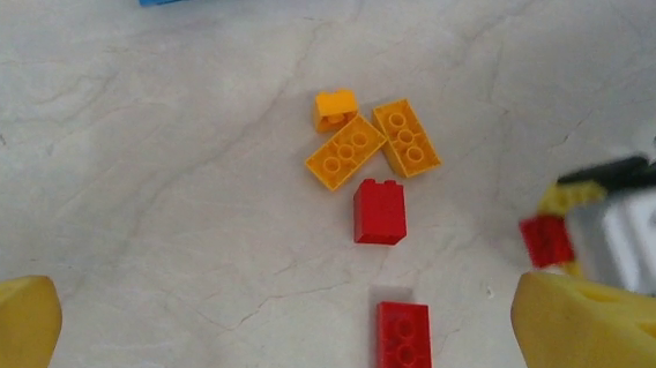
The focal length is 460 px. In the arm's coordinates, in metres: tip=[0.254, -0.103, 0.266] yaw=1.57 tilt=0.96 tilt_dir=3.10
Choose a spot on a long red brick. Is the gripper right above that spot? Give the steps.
Long red brick: pixel (403, 366)
Where the gripper would land: (265, 355)
Offset right in the image ≈ 0.088 m
Offset up in the image ≈ -0.009 m
Image right, in the arm's axes = (cos(yaw), sin(yaw)) = (cos(1.57), sin(1.57)) = (0.001, 1.000)
Image up, in the arm's axes = (-sin(yaw), cos(yaw)) = (-1.000, 0.001)
Move = offset right × image right + offset up × image up = 0.088 × (0.001, 1.000) + (-0.009) × (-1.000, 0.001) = (0.009, 0.088) m
New position = tip + move = (0.254, -0.103) + (0.009, 0.088) = (0.263, -0.015) m
Length of the move = √(0.009² + 0.088²) = 0.088 m
Lined up (within 0.02 m)? 0.088 ≥ 0.02, so no
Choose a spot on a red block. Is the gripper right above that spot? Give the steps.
Red block: pixel (379, 210)
Where the gripper would land: (265, 355)
Offset right in the image ≈ 0.080 m
Offset up in the image ≈ 0.091 m
Image right, in the arm's axes = (cos(yaw), sin(yaw)) = (cos(1.57), sin(1.57)) = (0.001, 1.000)
Image up, in the arm's axes = (-sin(yaw), cos(yaw)) = (-1.000, 0.001)
Move = offset right × image right + offset up × image up = 0.080 × (0.001, 1.000) + 0.091 × (-1.000, 0.001) = (-0.091, 0.080) m
New position = tip + move = (0.254, -0.103) + (-0.091, 0.080) = (0.163, -0.023) m
Length of the move = √((-0.091)² + 0.080²) = 0.121 m
Lined up (within 0.02 m)? 0.121 ≥ 0.02, so no
